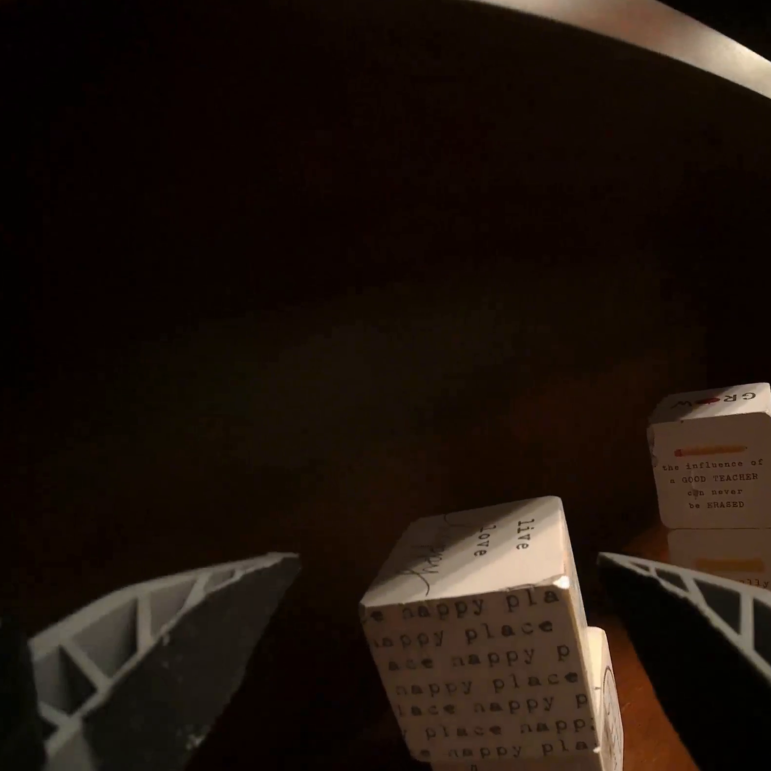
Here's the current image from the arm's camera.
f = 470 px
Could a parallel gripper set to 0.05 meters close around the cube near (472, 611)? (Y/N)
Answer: N
